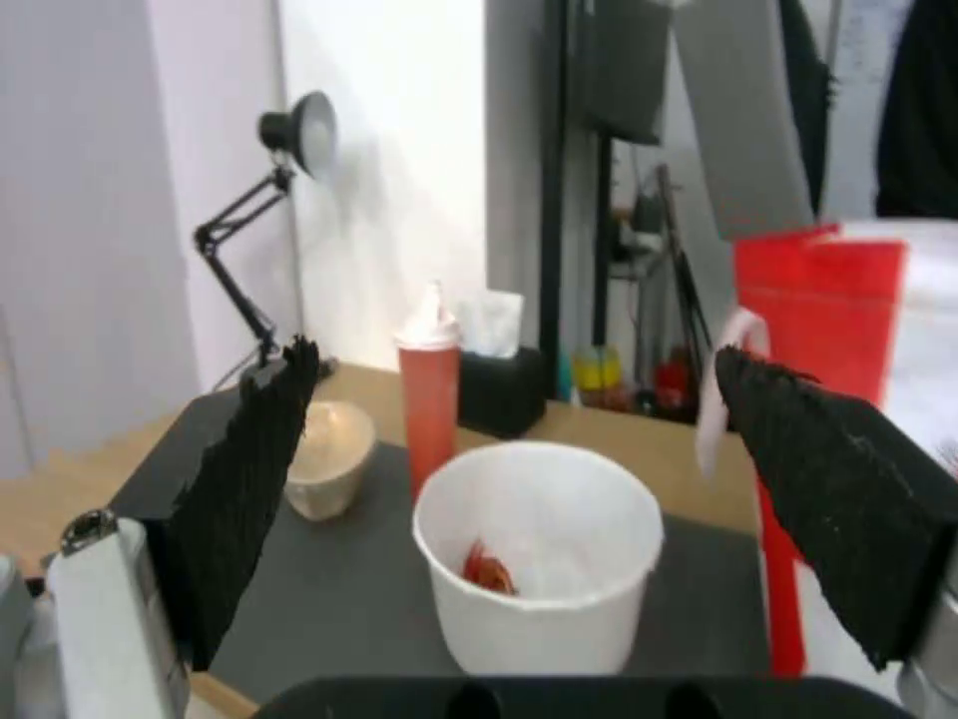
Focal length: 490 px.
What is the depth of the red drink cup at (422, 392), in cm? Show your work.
Actual size: about 6.7 cm
Endpoints: (403, 394), (457, 389)
Size in pixels = sqrt((457 - 403)^2 + (394 - 389)^2) = 54 px
Depth = focal length * actual size / size in pixels = 490 * 6.7 / 54 = 60.8 cm
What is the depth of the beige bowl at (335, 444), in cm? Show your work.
Actual size: about 17.1 cm
Endpoints: (312, 520), (348, 403)
Size in pixels = sqrt((348 - 312)^2 + (520 - 403)^2) = 122 px
Depth = focal length * actual size / size in pixels = 490 * 17.1 / 122 = 68.7 cm
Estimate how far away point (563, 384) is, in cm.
121.1
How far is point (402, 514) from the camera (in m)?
0.618
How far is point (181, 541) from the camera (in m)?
0.070
